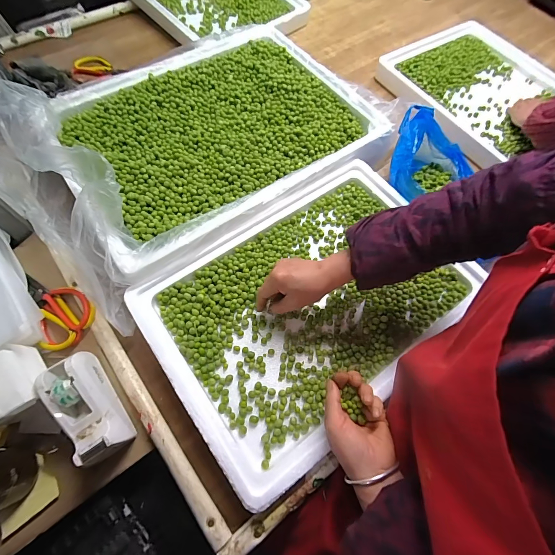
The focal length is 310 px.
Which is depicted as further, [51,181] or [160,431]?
[51,181]

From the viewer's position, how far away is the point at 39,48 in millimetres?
812

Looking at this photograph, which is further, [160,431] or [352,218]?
[352,218]

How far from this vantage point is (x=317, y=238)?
564mm

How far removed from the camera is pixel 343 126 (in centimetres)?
66.1

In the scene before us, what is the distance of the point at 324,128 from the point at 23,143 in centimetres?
53.6

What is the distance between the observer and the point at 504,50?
0.85 m

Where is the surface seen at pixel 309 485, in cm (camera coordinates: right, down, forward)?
(4.2, 27.0, 39.9)

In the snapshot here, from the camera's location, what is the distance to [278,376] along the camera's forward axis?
0.46m

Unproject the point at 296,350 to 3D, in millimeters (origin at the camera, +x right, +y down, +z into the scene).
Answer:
(29, 113, 473)

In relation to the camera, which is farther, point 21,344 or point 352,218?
point 352,218

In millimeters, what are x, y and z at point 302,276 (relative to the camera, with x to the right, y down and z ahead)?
(34, -1, 417)

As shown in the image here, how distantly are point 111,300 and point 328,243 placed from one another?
0.37 meters

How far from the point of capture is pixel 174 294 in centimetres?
49.9

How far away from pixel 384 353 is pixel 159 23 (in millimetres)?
1031

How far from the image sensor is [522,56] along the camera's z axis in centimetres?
84.4

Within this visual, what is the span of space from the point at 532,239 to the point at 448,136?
0.50 m

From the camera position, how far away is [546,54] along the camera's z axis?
2.983ft

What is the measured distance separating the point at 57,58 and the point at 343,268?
92.9cm

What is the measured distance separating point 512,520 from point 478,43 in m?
1.11

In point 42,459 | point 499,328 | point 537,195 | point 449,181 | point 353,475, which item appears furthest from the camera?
point 449,181

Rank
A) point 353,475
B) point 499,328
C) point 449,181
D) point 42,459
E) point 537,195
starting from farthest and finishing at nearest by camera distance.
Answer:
point 449,181, point 42,459, point 353,475, point 537,195, point 499,328

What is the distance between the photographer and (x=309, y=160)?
2.042 feet
